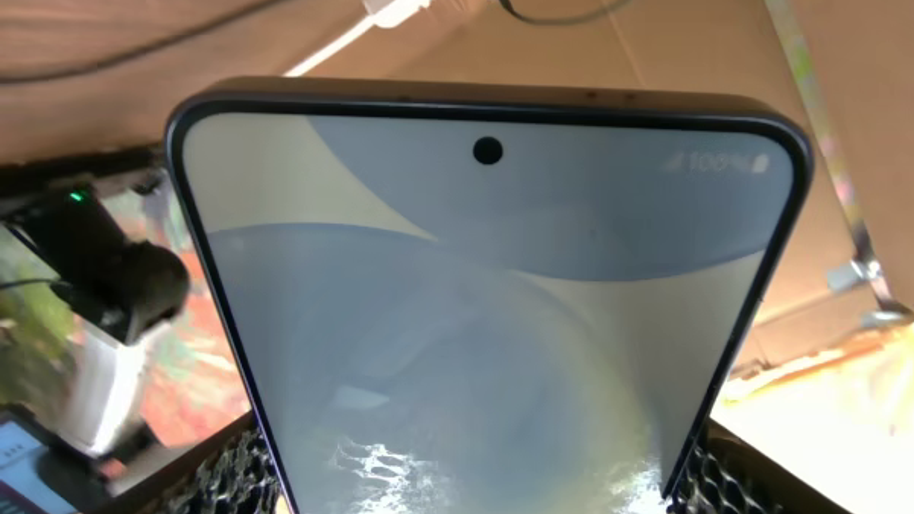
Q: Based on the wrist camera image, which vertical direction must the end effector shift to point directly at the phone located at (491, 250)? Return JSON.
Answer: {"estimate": "up"}
